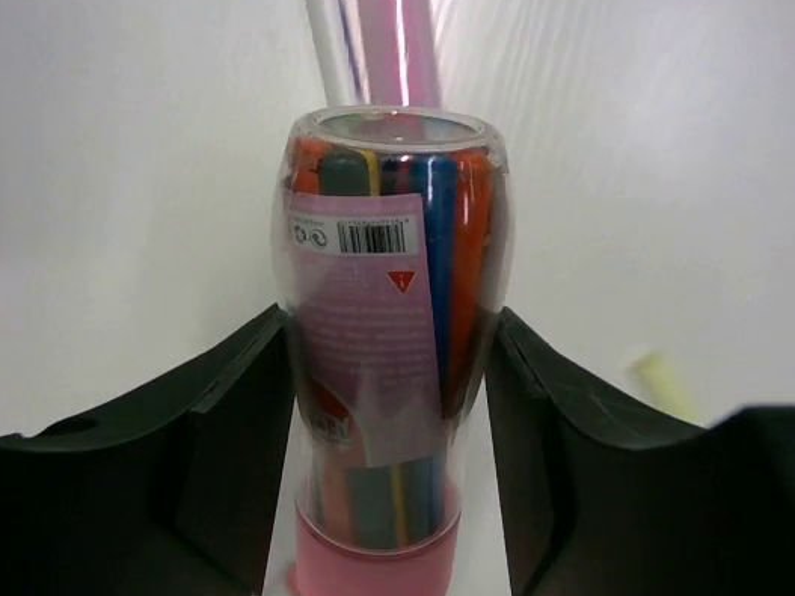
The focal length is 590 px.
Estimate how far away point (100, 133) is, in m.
0.21
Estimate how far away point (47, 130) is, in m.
0.21
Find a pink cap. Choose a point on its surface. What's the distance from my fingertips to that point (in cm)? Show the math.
Where the fingertips would meet: pixel (387, 320), depth: about 14.9 cm
Pink cap: pixel (337, 577), depth: about 13.9 cm
Ahead = object depth - fingertip depth = 13.9 - 14.9 = -1.0 cm
Right of the fingertips: about -1.2 cm
Down from the fingertips: about 6.0 cm
Total distance = sqrt(ahead^2 + right^2 + down^2) = sqrt((-1.0)^2 + (-1.2)^2 + 6.0^2) = 6.2 cm
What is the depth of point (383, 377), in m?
0.12
